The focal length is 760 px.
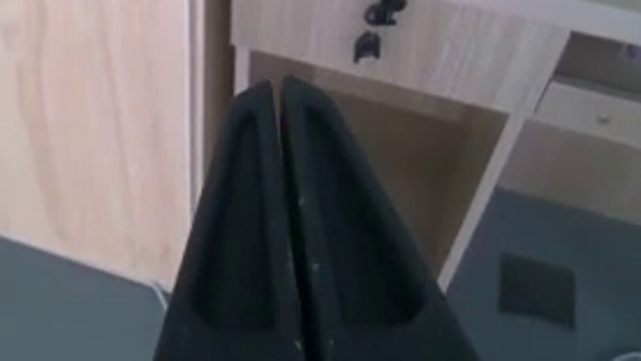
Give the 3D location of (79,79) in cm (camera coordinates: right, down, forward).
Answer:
(-24.9, -10.4, 76.7)

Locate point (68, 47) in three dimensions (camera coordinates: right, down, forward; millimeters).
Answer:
(-251, -133, 735)

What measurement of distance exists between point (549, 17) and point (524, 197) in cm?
76.0

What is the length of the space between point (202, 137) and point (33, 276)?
0.446 meters

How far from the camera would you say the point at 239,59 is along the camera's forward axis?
2.372 feet

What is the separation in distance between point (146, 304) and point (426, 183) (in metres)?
0.431

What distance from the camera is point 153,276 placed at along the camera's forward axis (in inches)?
40.76

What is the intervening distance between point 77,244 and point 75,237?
18 mm

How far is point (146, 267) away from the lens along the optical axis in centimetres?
102.0

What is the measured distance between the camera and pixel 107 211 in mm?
943

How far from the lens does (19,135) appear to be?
866mm

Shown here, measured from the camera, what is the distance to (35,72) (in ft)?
2.538

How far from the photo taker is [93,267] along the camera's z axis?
3.643ft

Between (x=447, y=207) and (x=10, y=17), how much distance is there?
0.580m

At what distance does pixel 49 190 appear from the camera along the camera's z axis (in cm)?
93.8

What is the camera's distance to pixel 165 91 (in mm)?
750

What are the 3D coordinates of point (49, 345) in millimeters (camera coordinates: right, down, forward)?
(-371, 227, 1029)
